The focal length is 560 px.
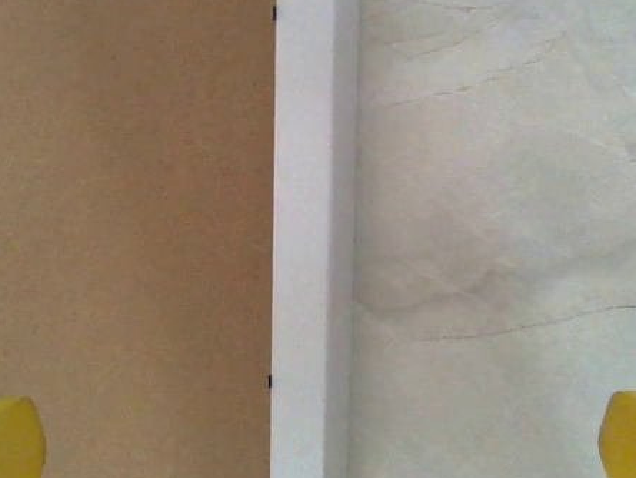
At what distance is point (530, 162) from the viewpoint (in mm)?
167

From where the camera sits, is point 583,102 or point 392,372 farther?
point 392,372

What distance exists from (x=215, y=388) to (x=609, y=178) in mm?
150

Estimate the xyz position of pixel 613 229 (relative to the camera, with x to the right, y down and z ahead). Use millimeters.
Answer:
(85, -3, 161)

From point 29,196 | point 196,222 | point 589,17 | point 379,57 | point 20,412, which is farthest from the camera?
point 29,196

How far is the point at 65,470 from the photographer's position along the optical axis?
23.9cm

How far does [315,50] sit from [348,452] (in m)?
0.13

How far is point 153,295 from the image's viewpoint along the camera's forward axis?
0.21 m

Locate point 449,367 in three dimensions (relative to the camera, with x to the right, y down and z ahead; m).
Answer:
(0.042, 0.041, 0.181)

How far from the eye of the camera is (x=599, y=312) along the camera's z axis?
0.17 metres

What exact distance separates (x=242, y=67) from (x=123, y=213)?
0.07 meters

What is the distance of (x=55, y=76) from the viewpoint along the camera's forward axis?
0.21 metres

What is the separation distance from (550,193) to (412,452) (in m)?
0.10

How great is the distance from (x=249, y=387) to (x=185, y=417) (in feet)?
0.10

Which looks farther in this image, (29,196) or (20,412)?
(29,196)

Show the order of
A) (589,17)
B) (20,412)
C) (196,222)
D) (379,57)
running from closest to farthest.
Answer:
(20,412)
(589,17)
(379,57)
(196,222)

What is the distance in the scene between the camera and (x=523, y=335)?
173mm

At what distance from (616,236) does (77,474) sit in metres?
0.22

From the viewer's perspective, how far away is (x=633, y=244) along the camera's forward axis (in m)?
0.16

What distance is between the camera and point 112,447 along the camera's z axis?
22.9 cm

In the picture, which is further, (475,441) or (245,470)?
(245,470)

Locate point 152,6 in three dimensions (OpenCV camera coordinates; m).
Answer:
(-0.060, -0.084, 0.199)

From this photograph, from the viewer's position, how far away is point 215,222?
0.20m
